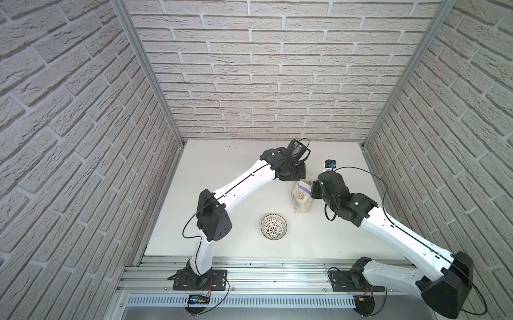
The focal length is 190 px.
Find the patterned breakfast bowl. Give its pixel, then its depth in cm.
(274, 226), 87.9 cm
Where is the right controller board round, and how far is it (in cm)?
(365, 304), 70.3 cm
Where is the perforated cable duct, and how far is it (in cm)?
(179, 300), 71.2 cm
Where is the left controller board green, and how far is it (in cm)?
(194, 299), 73.3 cm
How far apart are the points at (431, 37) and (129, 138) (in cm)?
127.6
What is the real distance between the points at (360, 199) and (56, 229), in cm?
82.2
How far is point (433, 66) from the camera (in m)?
0.776
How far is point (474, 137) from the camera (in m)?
0.611
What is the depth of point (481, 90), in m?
0.593
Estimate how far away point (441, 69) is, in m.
0.736
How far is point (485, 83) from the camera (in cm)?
58.1
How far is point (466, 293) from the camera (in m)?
0.428
